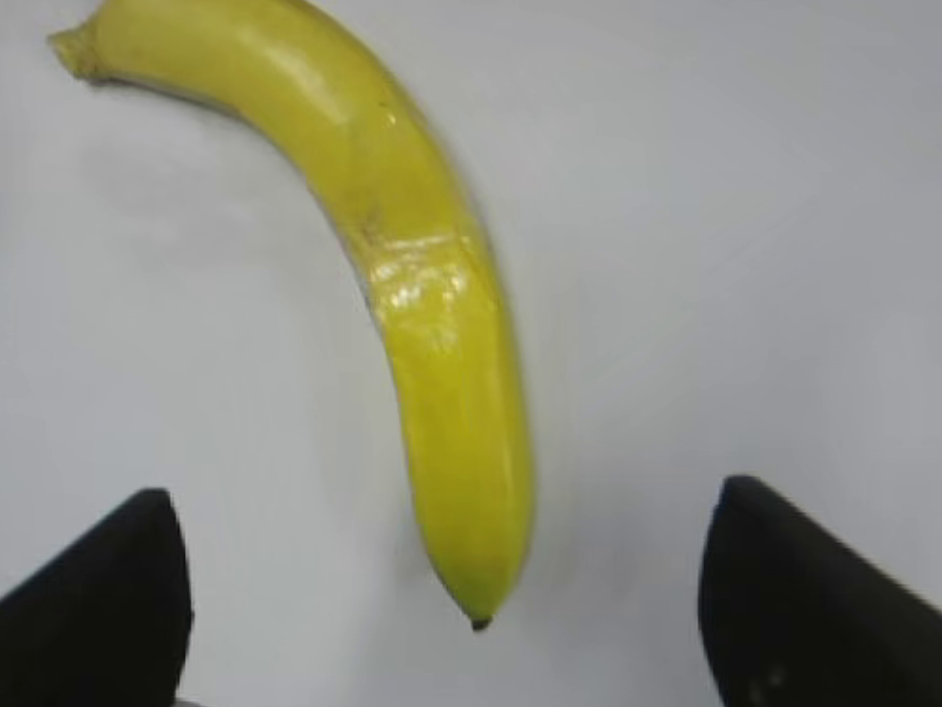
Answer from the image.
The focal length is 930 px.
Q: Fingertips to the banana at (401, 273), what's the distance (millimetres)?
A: The distance from the fingertips to the banana at (401, 273) is 119 millimeters.
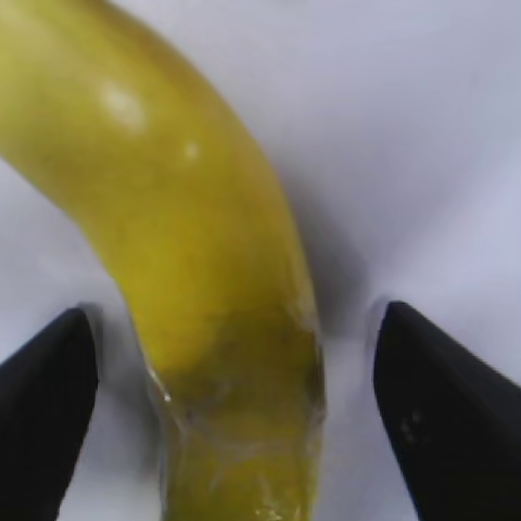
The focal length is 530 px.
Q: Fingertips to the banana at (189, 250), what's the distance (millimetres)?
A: The distance from the fingertips to the banana at (189, 250) is 37 millimeters.
